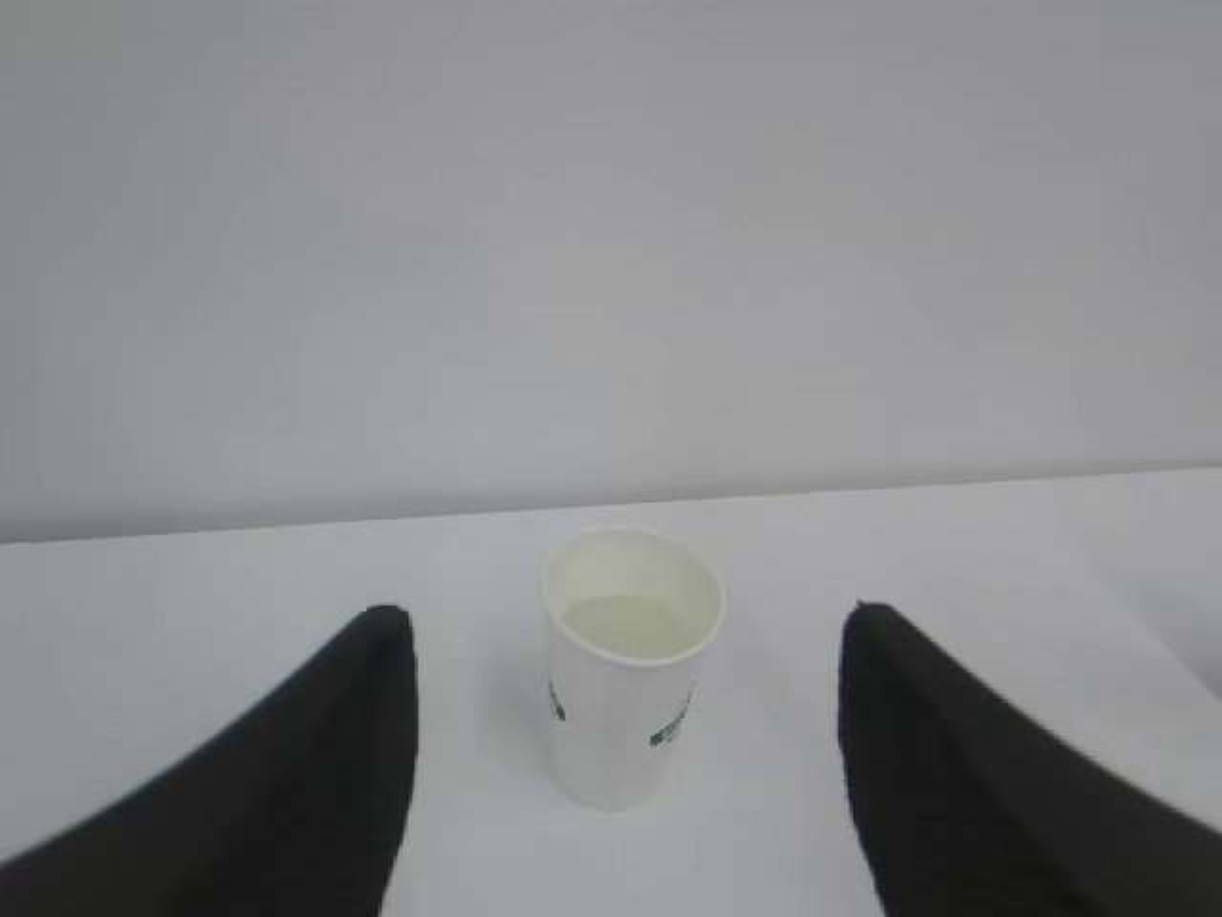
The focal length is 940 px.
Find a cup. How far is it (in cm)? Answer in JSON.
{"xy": [634, 602], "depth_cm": 46.2}
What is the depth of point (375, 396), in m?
0.602
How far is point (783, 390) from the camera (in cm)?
66.6
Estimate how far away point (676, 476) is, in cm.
69.1
